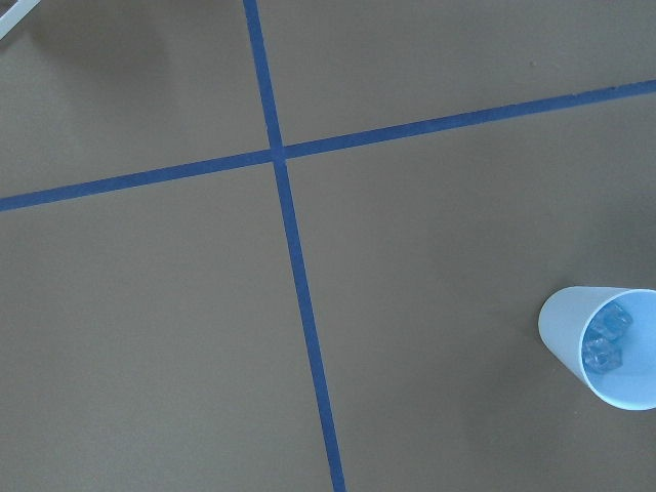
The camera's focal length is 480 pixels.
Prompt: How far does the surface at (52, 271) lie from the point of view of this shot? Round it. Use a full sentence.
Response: From the viewpoint of this photo, the surface at (52, 271) is 0.37 m away.

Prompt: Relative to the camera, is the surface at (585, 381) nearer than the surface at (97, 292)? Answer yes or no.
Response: yes

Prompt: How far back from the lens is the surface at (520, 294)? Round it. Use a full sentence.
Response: The camera's distance to the surface at (520, 294) comes out to 0.37 m.

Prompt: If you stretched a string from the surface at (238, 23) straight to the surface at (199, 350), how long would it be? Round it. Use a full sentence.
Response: Taking depth into account, the surface at (238, 23) and the surface at (199, 350) are 0.25 m apart.

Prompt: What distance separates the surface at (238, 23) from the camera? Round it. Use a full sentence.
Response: By my estimate, the surface at (238, 23) is 0.36 m from the camera.

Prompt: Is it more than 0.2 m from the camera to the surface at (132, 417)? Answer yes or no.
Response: yes

